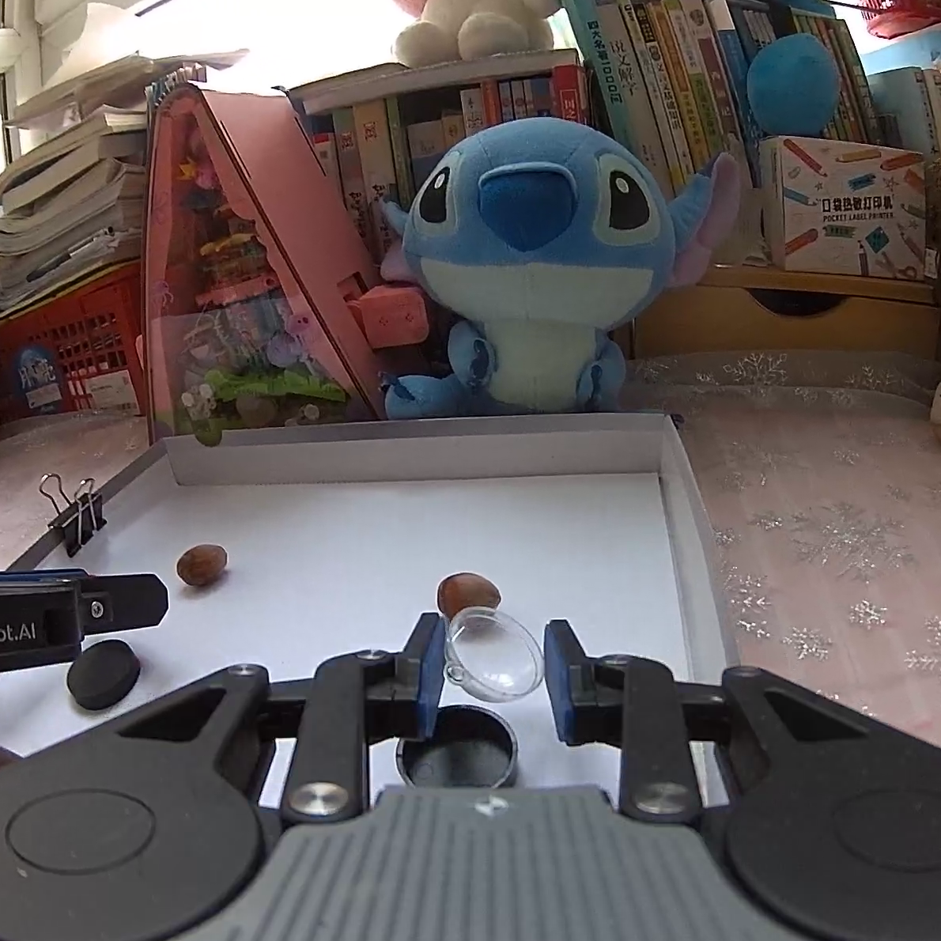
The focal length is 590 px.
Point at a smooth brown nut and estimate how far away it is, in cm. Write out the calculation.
Position in the image: (462, 589)
Opposite edges: (437, 601), (494, 586)
Apparent size = sqrt((494 - 437)^2 + (601 - 586)^2) = 59 px
Physical size ≈ 2.1 cm
Distance from the camera = focal length * physical size / apparent size = 590 * 2.1 / 59 = 21.0 cm
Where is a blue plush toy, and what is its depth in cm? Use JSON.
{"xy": [542, 232], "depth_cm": 25.8}
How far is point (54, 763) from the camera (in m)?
0.051
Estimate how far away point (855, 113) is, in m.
0.319
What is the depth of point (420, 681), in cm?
10.2
